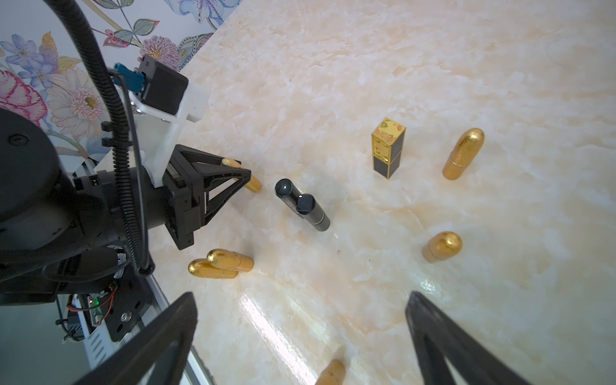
Is the square gold-and-black lipstick at (388,147) less than 100 millimeters from where the fingers end?
(1) Yes
(2) No
2
